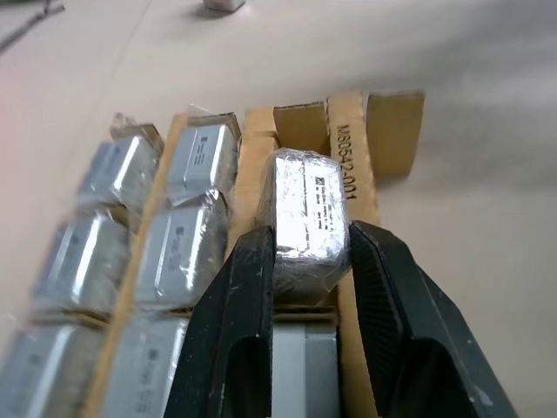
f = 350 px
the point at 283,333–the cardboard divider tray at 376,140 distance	10.8 cm
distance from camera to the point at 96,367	11.5 cm
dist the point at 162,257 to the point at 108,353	3.6 cm
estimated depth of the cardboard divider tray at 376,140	16.8 cm
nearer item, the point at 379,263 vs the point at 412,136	The point at 379,263
